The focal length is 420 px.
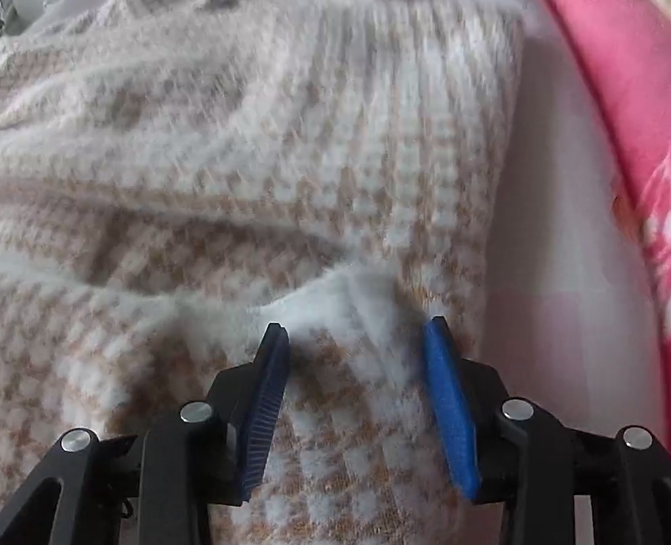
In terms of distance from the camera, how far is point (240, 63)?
205 millimetres

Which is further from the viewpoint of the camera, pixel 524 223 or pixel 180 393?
pixel 524 223

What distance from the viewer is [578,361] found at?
132 millimetres

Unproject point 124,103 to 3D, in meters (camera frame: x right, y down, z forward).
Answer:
(-0.114, -0.087, 0.188)

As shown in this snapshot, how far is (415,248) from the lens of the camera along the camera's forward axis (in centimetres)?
13.2

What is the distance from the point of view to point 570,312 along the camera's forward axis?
0.462 ft

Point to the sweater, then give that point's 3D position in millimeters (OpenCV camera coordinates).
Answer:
(221,162), at (-44, -42, 153)

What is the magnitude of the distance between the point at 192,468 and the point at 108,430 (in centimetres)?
6.8

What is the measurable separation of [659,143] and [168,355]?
259mm

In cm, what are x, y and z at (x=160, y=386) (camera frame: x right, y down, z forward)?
(-5.5, 3.6, 11.9)

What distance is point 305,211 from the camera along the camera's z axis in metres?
0.14

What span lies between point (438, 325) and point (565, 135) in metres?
0.14

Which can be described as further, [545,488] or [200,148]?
[200,148]

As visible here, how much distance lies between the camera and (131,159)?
0.507 feet

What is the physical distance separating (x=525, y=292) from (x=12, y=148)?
25.3cm

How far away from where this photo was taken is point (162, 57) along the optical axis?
0.679 ft

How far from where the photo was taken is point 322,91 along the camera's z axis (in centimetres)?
18.3

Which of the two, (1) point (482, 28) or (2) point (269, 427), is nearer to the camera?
(2) point (269, 427)
